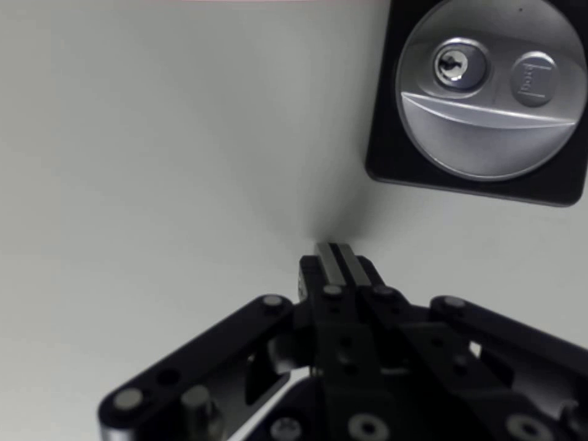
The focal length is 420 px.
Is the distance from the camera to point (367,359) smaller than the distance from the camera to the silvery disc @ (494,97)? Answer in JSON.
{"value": true}
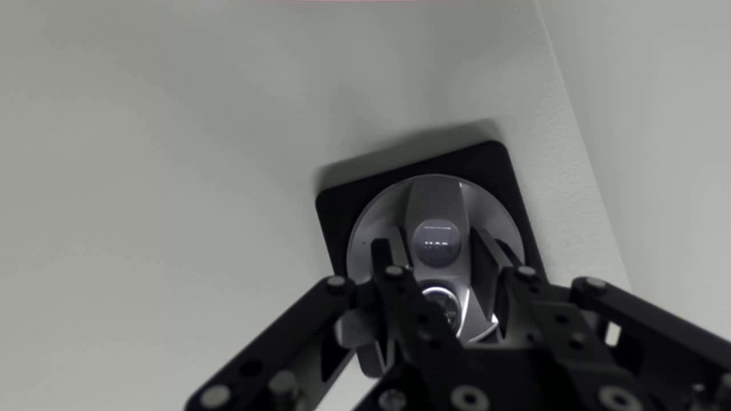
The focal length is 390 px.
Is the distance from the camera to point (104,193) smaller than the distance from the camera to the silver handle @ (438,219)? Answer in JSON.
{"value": false}
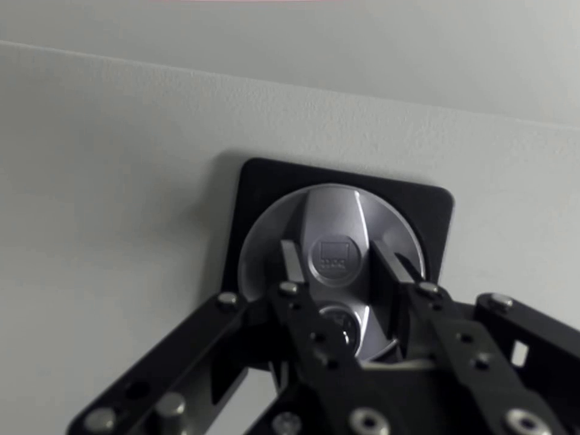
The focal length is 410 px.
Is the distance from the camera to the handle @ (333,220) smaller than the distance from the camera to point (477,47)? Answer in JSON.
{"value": true}
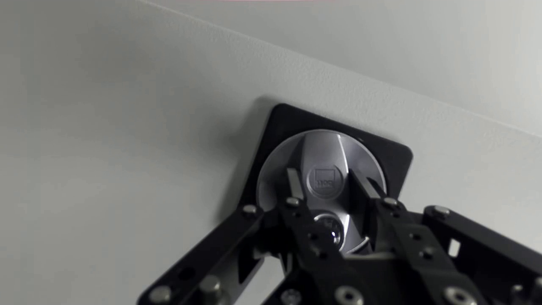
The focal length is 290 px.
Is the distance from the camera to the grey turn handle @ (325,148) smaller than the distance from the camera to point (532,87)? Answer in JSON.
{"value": true}
